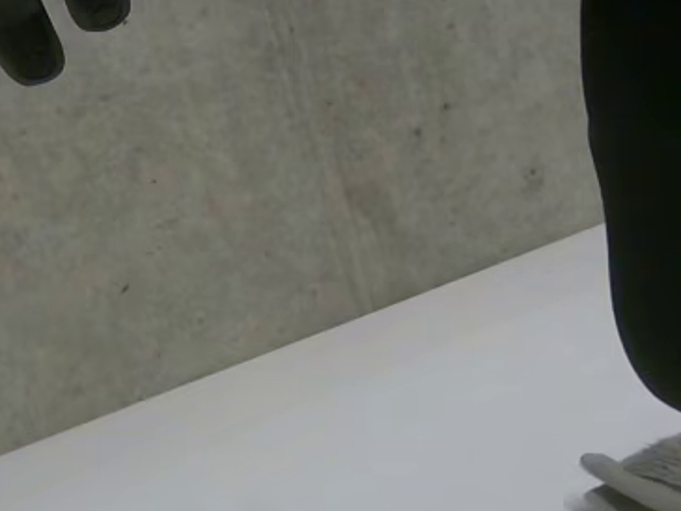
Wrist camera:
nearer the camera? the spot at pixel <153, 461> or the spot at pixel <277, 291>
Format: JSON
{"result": "spot at pixel <153, 461>"}
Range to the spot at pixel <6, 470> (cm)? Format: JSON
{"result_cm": 56.7}
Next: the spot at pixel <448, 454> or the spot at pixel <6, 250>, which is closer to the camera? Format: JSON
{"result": "spot at pixel <448, 454>"}
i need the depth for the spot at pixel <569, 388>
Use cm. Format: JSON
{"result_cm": 41.8}
